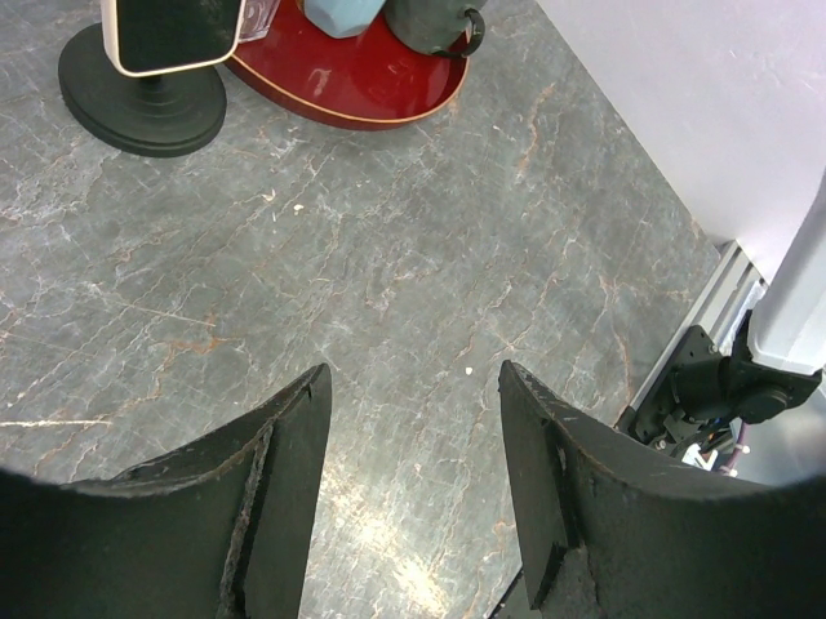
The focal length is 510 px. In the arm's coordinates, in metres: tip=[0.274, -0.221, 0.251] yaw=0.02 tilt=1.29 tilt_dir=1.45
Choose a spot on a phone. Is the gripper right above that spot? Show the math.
Phone: at (174, 32)
Going straight down, the gripper lands at: (263, 454)
Gap right in the picture ≈ -0.096 m
Gap up in the picture ≈ 0.206 m
Picture right, in the arm's axes = (cos(yaw), sin(yaw)) = (cos(0.02), sin(0.02)) = (1.000, 0.020)
Picture up, in the arm's axes = (-sin(yaw), cos(yaw)) = (-0.020, 1.000)
Move = gap right × picture right + gap up × picture up = -0.096 × (1.000, 0.020) + 0.206 × (-0.020, 1.000) = (-0.100, 0.204) m
Target = tip + move = (0.274, -0.221) + (-0.100, 0.204) = (0.174, -0.017) m
Distance to move = √((-0.100)² + 0.204²) = 0.227 m
Lined up (within 0.02 m)? 0.227 ≥ 0.02, so no
